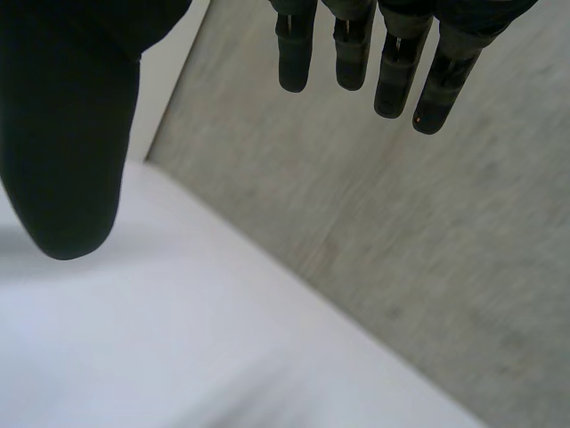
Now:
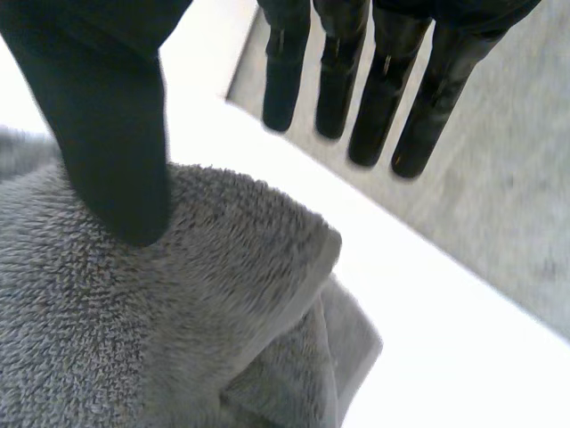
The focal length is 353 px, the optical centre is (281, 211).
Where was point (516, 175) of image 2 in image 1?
[371, 243]
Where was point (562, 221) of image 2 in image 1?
[400, 277]
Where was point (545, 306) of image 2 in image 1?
[393, 338]
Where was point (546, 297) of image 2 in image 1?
[393, 332]
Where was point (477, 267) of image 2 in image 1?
[349, 310]
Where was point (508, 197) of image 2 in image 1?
[367, 259]
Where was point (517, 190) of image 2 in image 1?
[373, 254]
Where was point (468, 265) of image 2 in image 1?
[343, 309]
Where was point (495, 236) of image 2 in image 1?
[360, 288]
